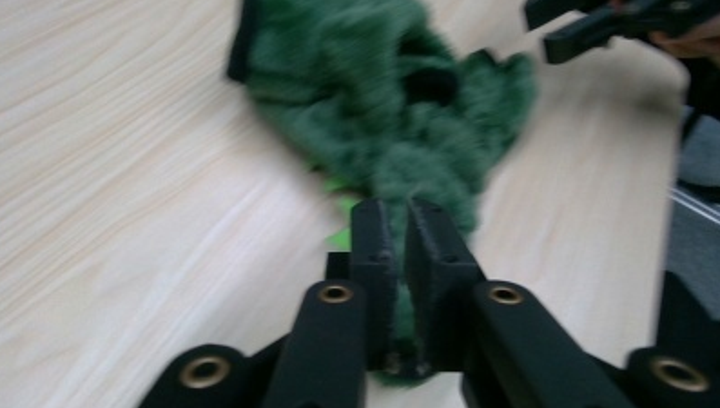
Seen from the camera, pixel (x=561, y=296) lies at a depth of 217 millimeters.
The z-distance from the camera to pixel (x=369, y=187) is 219 millimeters.
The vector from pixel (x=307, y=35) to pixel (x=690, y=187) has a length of 1629 millimeters.
